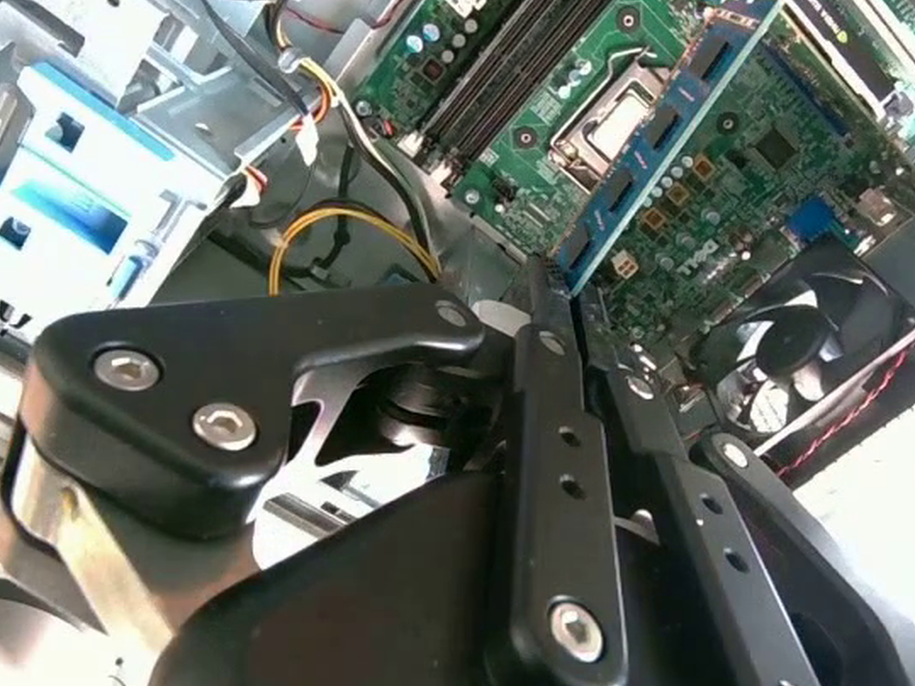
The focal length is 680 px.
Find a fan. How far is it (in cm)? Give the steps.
Location: (817, 326)
Edge pixels: (718, 401), (876, 279)
Span in pixels = sqrt((876 - 718)**2 + (401 - 279)**2) = 200 px
Actual span ~ 8.8 cm
Depth = focal length * actual span / span in pixels = 680 * 8.8 / 200 = 29.9 cm
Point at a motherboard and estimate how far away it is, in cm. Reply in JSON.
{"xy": [854, 46], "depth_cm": 26.6}
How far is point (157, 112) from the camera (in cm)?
21.7
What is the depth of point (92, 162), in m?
0.204
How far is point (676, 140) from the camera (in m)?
0.150
